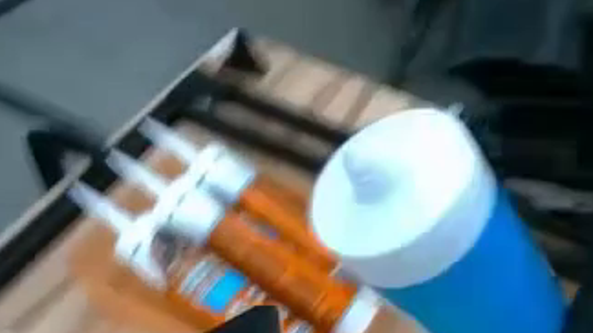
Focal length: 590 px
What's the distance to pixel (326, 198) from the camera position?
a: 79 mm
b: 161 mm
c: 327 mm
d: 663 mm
b
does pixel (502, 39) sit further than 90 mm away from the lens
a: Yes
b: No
a
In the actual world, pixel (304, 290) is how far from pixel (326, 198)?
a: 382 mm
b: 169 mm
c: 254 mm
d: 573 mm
a
